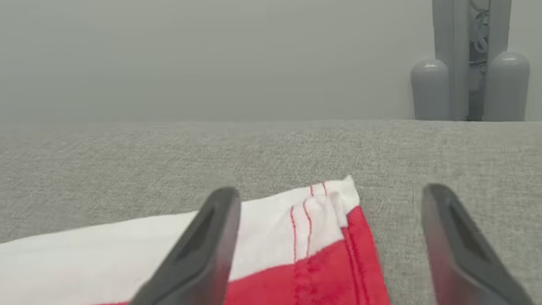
Question: Tell me: the surface at (154, 182) or the surface at (442, 7), which is nearer the camera?
Answer: The surface at (154, 182)

Question: Tell me: the surface at (88, 81) or the surface at (434, 148), which is nearer the camera?
Answer: The surface at (434, 148)

Question: Tell me: the surface at (149, 11) or the surface at (320, 135), which is nearer the camera?
Answer: The surface at (320, 135)

